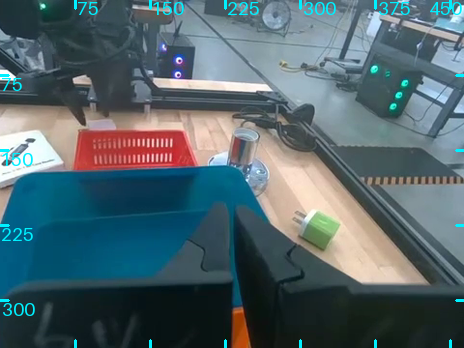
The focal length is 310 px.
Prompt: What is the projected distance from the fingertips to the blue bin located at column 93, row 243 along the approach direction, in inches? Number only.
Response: 8

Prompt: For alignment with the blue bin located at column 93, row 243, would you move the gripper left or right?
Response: left

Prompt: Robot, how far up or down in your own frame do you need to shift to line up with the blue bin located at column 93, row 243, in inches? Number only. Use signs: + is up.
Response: -6

